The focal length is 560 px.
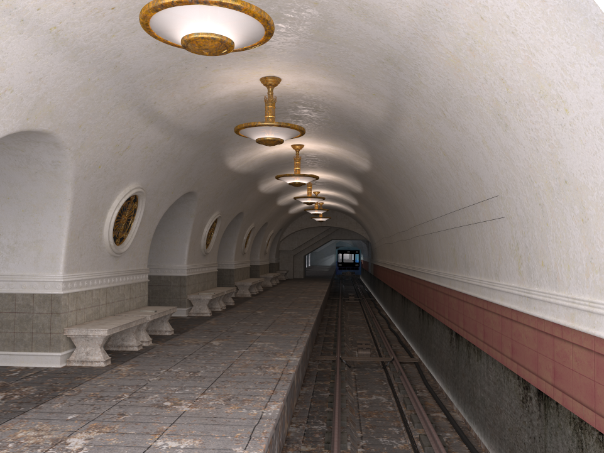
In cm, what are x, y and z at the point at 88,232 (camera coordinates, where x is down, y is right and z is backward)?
(8, -309, -811)

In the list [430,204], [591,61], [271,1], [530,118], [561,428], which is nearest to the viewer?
[591,61]

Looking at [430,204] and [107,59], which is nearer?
[107,59]

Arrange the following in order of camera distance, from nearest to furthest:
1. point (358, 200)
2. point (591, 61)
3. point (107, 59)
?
1. point (591, 61)
2. point (107, 59)
3. point (358, 200)

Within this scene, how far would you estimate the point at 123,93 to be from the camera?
6.72 m

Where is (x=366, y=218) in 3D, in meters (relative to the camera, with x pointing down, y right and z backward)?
(-0.37, 2.88, -24.99)

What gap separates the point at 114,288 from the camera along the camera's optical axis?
918 cm

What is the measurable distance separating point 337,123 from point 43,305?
5618mm

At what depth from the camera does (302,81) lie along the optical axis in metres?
7.95

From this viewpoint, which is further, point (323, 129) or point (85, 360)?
point (323, 129)

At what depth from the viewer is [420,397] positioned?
9990 mm

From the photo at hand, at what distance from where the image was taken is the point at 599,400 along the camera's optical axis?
3.98m

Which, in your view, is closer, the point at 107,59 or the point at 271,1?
the point at 271,1

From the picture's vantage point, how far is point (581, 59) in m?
3.29

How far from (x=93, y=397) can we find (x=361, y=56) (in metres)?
4.71

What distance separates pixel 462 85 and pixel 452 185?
8.94ft

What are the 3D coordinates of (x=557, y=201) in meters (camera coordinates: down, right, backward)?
(-0.20, 2.05, -4.46)

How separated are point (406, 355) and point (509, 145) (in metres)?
9.98

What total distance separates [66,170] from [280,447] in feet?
13.9

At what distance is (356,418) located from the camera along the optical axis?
29.8ft

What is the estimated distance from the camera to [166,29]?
411 centimetres

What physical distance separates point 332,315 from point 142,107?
17011 mm

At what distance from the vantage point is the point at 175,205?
12.9 m
